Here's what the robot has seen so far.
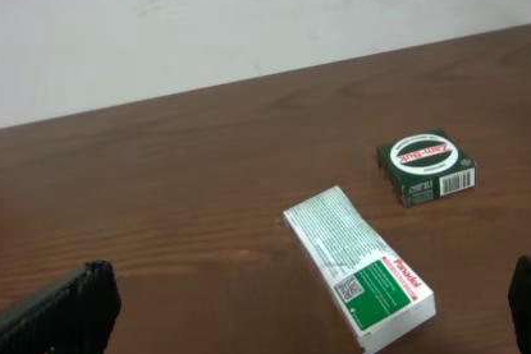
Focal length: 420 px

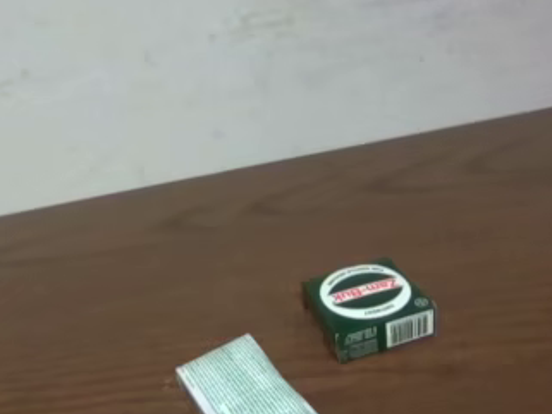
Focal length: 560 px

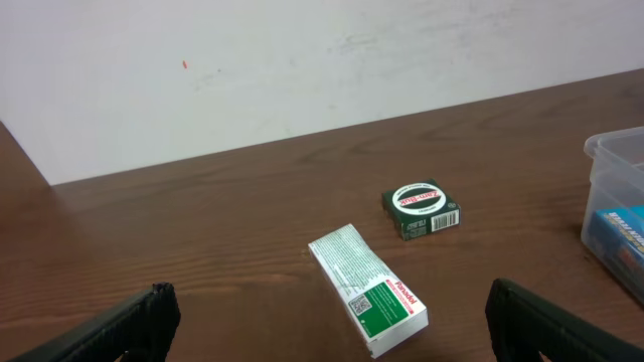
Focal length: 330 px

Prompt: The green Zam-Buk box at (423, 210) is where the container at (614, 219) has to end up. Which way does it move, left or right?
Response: Left

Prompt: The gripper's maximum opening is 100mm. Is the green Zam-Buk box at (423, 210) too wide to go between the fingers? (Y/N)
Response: N

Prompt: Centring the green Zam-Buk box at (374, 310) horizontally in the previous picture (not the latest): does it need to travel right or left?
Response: Left

